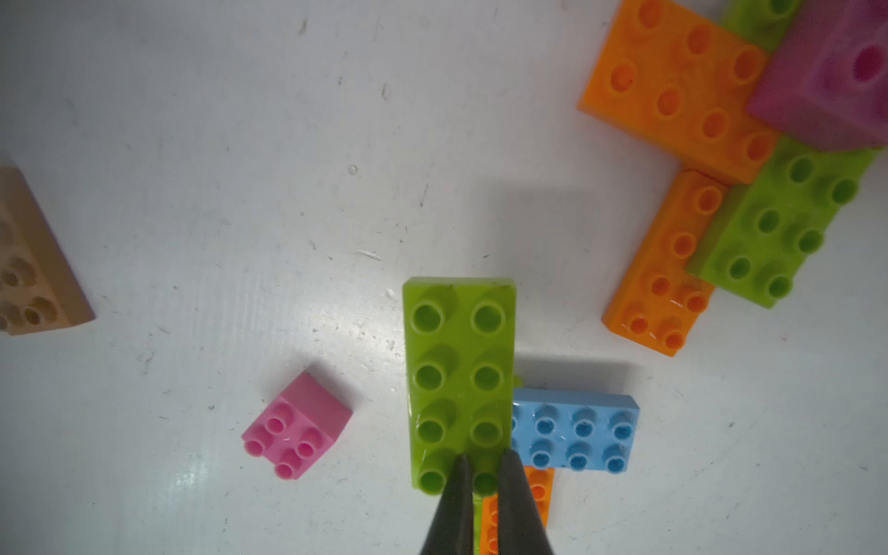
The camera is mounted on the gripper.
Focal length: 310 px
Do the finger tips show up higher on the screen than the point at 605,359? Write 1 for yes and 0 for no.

0

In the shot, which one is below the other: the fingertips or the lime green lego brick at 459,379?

The fingertips

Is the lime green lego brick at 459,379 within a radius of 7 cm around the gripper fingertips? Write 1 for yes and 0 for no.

1

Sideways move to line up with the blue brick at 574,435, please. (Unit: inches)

Right by 1.8 in

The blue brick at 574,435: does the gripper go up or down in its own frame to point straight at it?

Down

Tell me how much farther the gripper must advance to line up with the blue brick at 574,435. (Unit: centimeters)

3.0 cm

